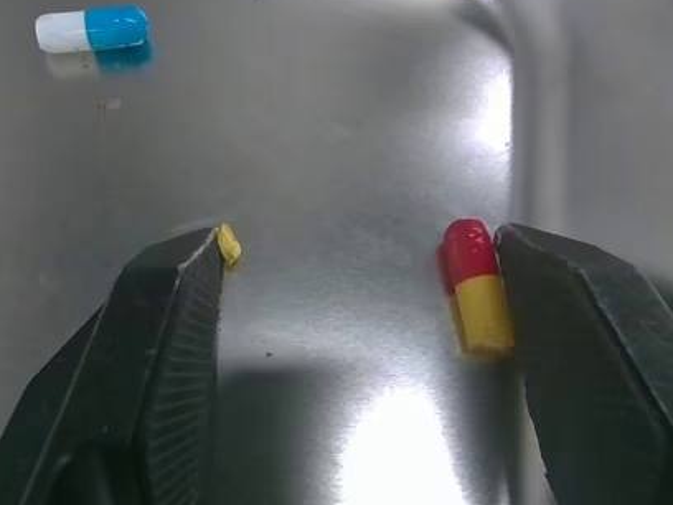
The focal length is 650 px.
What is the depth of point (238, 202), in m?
0.11
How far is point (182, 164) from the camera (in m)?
0.11
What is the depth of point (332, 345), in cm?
9.7
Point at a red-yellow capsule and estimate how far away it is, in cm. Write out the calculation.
Position in the image: (470, 258)
Edges: (462, 220), (491, 353)
Size in pixels = sqrt((491 - 462)^2 + (353 - 220)^2) = 136 px
True size: about 2.1 cm
Distance from the camera = focal length * true size / size in pixels = 650 * 2.1 / 136 = 10.0 cm
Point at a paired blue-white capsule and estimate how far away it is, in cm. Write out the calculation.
Position in the image: (96, 30)
Edges: (37, 36), (147, 25)
Size in pixels = sqrt((147 - 37)^2 + (36 - 25)^2) = 111 px
True size: about 2.0 cm
Distance from the camera = focal length * true size / size in pixels = 650 * 2.0 / 111 = 11.7 cm
